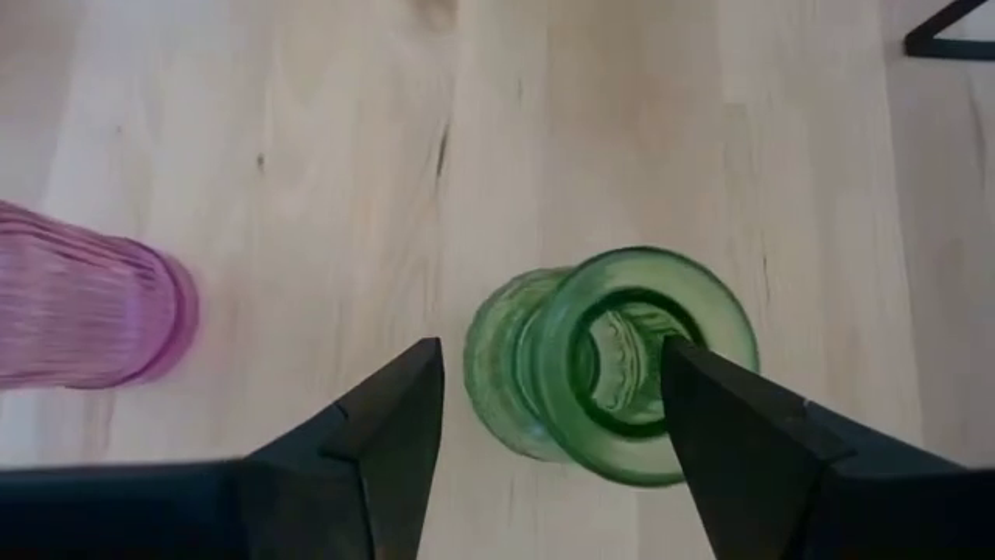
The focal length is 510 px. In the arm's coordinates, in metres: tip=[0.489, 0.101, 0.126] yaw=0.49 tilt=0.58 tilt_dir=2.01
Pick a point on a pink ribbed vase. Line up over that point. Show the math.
Pink ribbed vase: at (98, 294)
Going straight down, the gripper lands at: (509, 380)
Offset right in the picture ≈ -0.145 m
Offset up in the picture ≈ 0.026 m
Picture right, in the arm's axes = (cos(yaw), sin(yaw)) = (cos(0.49), sin(0.49)) = (0.882, 0.471)
Picture up, in the arm's axes = (-sin(yaw), cos(yaw)) = (-0.471, 0.882)
Move = offset right × picture right + offset up × picture up = -0.145 × (0.882, 0.471) + 0.026 × (-0.471, 0.882) = (-0.140, -0.045) m
New position = tip + move = (0.489, 0.101) + (-0.140, -0.045) = (0.349, 0.056) m
Length of the move = √((-0.140)² + (-0.045)²) = 0.147 m
Already lined up (within 0.02 m)? 0.147 ≥ 0.02, so no
